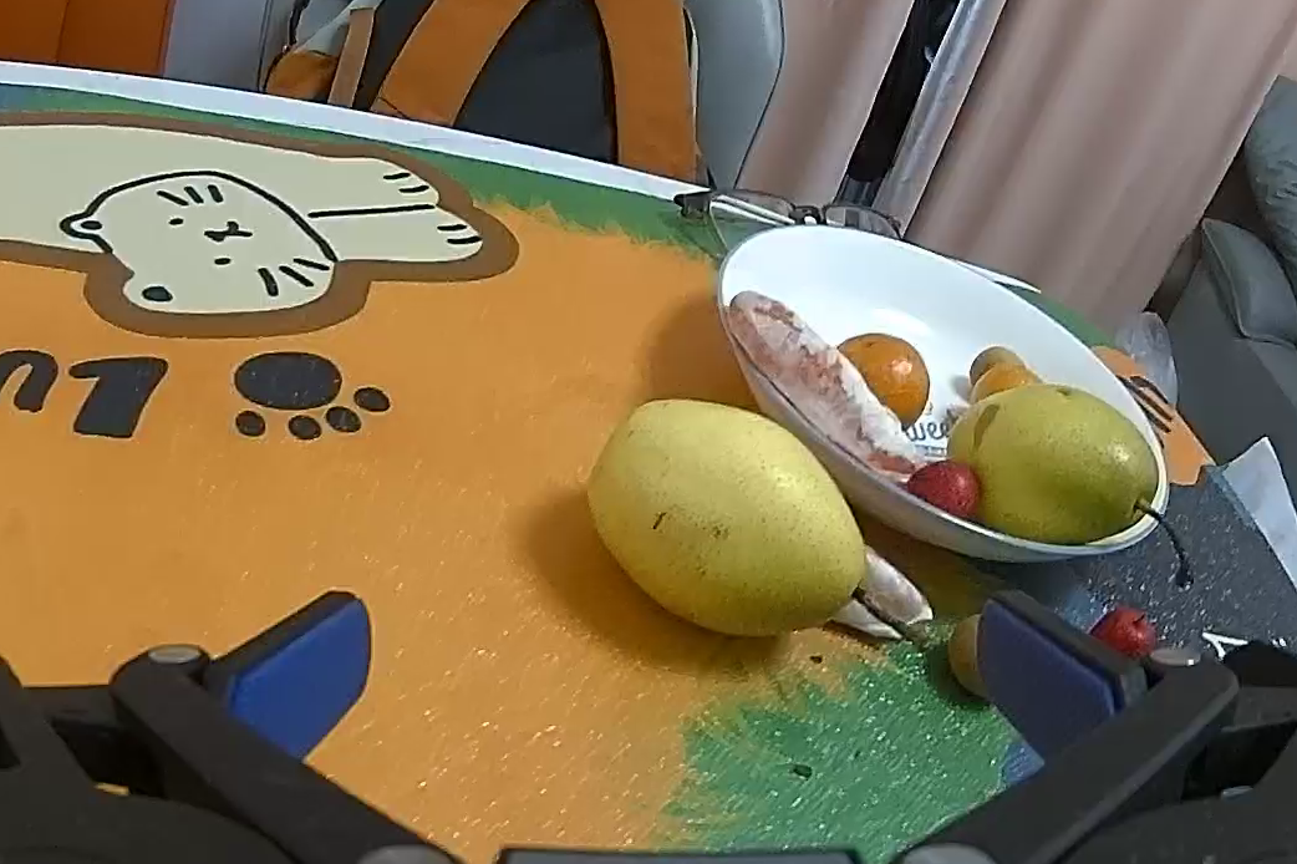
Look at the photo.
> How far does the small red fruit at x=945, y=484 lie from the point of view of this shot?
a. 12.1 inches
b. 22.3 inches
a. 12.1 inches
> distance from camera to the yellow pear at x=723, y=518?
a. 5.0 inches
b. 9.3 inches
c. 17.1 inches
b. 9.3 inches
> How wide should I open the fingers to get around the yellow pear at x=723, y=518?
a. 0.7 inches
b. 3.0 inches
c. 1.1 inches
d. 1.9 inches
b. 3.0 inches
